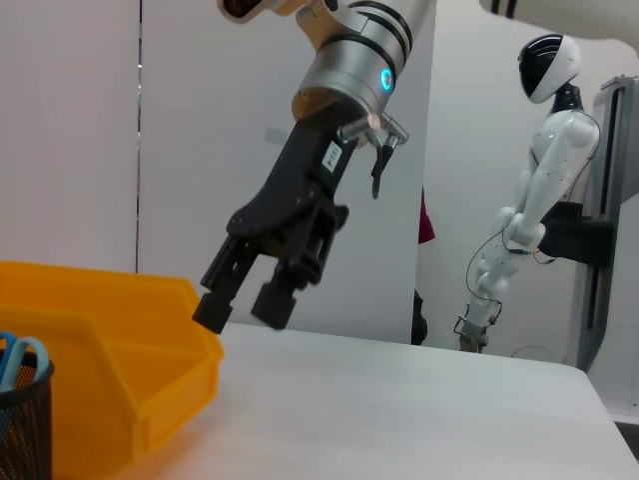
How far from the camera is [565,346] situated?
215.1cm

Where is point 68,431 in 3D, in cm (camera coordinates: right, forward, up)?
(-16.0, 40.1, -12.3)

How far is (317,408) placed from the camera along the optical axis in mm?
560

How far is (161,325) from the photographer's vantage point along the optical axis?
1.682ft

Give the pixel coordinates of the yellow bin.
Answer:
(110, 340)

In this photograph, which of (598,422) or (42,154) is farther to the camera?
(42,154)

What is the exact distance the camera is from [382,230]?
0.815 m

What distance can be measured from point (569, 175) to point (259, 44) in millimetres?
1257

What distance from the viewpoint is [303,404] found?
566mm

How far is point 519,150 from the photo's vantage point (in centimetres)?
223.8

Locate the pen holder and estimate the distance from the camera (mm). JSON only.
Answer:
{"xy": [26, 420], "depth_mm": 307}

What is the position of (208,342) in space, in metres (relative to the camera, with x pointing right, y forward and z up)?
(-0.087, 0.505, -0.083)

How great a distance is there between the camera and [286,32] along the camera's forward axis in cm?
81.6

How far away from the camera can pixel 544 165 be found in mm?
1810

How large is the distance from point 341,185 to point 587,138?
1184mm

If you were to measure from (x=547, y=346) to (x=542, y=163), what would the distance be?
0.710 m

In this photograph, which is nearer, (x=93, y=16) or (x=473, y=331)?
(x=93, y=16)

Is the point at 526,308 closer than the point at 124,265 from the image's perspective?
No

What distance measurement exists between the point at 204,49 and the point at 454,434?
59.5 cm
